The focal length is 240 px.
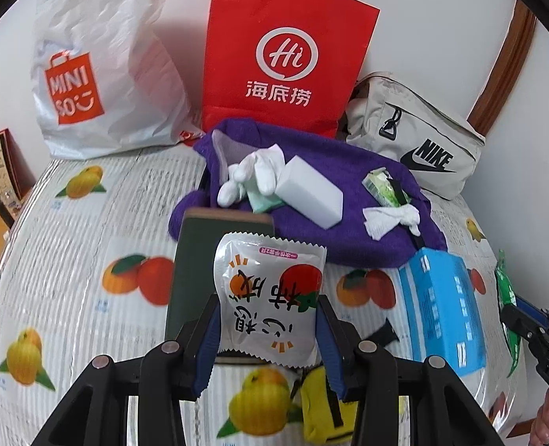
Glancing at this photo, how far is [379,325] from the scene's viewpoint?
232mm

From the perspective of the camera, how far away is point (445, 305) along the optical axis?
19.7 centimetres

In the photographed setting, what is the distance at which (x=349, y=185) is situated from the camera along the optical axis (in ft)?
1.188

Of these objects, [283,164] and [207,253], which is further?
[283,164]

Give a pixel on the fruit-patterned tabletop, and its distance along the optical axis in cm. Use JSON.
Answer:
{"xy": [75, 249], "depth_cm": 20.1}

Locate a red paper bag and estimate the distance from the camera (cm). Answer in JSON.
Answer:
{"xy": [284, 65], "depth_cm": 29.0}

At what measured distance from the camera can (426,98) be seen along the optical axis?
0.345 meters

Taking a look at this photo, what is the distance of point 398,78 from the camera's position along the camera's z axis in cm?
34.0

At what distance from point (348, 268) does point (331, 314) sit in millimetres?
184

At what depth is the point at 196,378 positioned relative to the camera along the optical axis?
62 mm

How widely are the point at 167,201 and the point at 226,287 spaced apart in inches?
7.82

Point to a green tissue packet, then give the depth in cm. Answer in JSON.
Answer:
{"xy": [382, 185], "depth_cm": 34.8}

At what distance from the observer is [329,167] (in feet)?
1.245

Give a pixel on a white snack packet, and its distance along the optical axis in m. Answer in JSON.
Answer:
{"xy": [270, 301], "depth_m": 0.109}

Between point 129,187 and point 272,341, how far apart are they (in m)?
0.269

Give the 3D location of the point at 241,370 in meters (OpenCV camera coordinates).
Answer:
(-0.028, 0.126, 0.178)

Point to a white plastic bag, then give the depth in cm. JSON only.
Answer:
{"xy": [103, 72], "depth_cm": 17.8}

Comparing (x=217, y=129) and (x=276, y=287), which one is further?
(x=217, y=129)

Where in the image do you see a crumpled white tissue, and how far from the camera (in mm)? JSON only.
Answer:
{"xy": [390, 218], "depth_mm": 313}

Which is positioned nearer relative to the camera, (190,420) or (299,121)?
(190,420)

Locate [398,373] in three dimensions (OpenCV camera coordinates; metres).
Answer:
(0.043, 0.050, 0.062)

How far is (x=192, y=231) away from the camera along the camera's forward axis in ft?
0.596

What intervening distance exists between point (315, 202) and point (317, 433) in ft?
0.748
